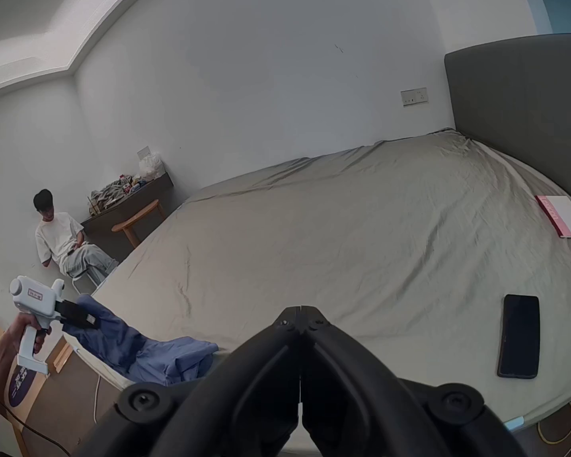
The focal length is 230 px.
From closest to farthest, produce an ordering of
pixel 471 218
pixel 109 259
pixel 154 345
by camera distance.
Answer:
pixel 154 345, pixel 471 218, pixel 109 259

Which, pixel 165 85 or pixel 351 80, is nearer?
pixel 351 80

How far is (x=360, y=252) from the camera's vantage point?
1.799ft

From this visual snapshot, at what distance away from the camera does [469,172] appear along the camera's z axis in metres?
0.649

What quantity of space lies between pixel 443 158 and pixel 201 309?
1.104 metres

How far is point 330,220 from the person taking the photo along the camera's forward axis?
72.7 cm

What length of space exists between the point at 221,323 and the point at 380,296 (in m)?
0.362

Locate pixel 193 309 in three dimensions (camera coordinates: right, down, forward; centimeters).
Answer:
(-25.3, 22.4, 57.2)

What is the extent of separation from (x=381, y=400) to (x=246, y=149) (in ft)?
5.436

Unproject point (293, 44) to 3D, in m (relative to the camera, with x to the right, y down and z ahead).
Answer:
(0.029, -1.128, 1.084)

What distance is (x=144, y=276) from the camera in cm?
83.6

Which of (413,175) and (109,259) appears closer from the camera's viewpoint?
(413,175)

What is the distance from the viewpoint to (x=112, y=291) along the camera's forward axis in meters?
0.816

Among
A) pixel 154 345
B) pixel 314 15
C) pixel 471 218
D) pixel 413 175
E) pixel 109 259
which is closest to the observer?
pixel 154 345

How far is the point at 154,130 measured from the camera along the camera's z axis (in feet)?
5.302

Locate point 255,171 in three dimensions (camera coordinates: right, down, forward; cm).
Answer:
(-22.2, -40.9, 159.6)

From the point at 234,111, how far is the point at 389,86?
1.042 metres

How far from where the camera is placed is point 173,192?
6.318 ft

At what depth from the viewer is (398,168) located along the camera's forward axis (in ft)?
2.888

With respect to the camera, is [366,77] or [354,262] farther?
[366,77]

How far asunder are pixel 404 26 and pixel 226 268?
1614 millimetres

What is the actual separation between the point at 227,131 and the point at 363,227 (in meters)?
1.292

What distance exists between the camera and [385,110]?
1.191 m
